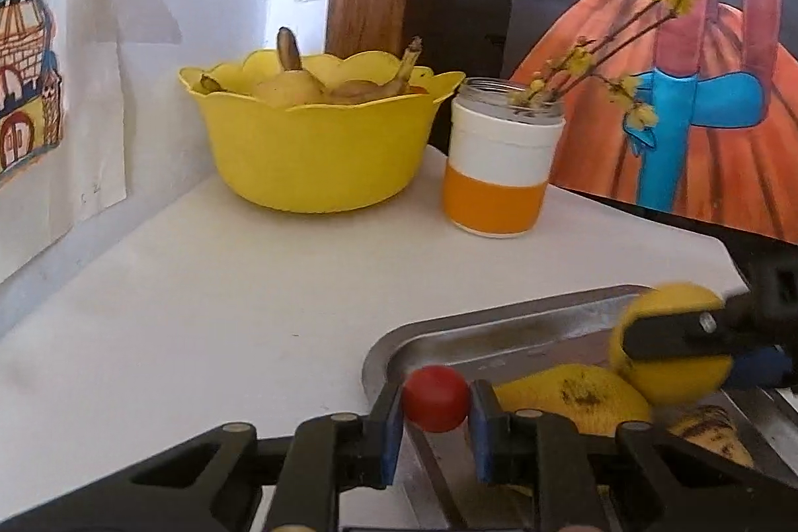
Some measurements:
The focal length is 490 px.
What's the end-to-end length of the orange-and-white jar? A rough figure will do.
11 cm

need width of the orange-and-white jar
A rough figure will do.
7 cm

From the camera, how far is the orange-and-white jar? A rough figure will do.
32 cm

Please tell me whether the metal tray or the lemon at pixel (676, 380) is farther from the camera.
the metal tray

